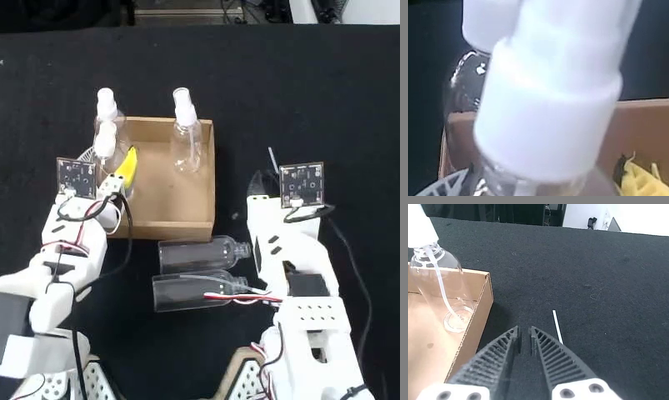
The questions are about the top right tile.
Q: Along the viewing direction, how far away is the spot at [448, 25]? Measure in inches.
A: 14.7 in
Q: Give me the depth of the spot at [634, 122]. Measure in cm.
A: 19.9 cm
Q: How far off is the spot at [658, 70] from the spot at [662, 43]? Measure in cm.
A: 4.1 cm
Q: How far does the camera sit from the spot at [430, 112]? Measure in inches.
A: 11.2 in
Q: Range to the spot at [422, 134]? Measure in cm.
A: 26.7 cm
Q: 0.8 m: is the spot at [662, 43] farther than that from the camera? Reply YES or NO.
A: NO
